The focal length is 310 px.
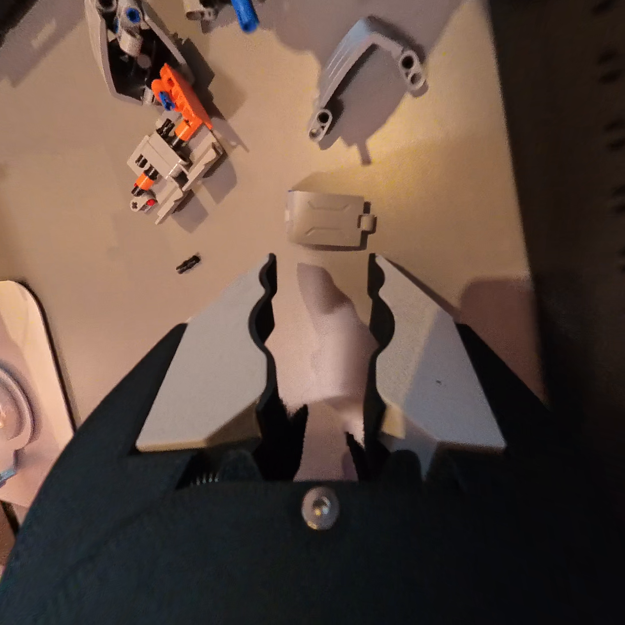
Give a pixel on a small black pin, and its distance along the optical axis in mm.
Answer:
(188,262), 194 mm

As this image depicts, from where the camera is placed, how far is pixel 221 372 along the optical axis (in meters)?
0.08

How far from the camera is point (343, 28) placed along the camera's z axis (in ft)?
0.44

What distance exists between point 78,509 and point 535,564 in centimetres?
7.1

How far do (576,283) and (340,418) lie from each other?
135 mm

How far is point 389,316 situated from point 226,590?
71mm

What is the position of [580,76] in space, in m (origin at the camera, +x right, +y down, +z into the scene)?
(0.092, -0.081, 0.097)

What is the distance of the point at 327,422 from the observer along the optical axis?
0.641ft

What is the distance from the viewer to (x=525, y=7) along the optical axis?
0.325ft

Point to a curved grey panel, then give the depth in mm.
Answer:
(348,51), 120 mm

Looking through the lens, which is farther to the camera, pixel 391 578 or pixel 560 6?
pixel 560 6

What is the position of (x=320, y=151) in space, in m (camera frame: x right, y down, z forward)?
(0.004, -0.083, 0.154)

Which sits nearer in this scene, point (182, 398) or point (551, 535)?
point (551, 535)

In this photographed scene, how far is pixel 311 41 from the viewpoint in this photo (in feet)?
0.46

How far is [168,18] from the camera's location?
0.16 metres

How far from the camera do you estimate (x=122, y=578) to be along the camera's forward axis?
0.151 ft

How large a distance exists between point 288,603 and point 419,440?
0.04 m

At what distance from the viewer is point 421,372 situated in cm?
7.7
